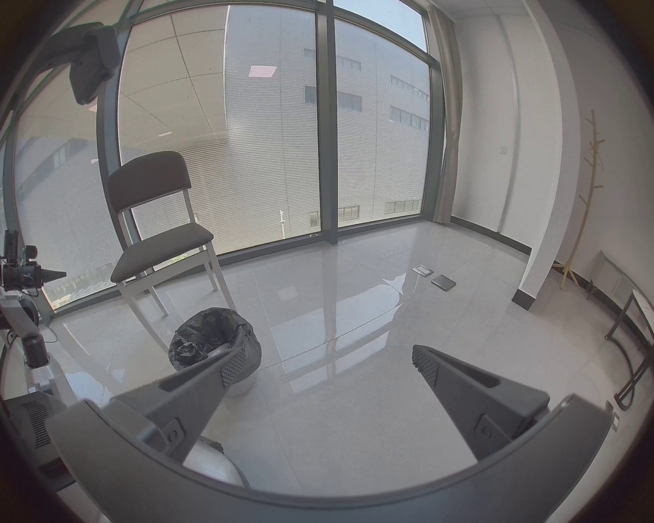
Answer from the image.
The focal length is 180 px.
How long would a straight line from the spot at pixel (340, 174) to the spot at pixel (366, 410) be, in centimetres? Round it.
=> About 156 cm
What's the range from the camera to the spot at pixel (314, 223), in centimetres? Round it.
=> About 152 cm
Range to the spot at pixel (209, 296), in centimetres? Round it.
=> About 91 cm
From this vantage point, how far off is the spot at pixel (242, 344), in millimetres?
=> About 414 mm
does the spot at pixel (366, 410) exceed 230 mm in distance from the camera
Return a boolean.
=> True
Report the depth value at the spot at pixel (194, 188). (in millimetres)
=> About 947 mm
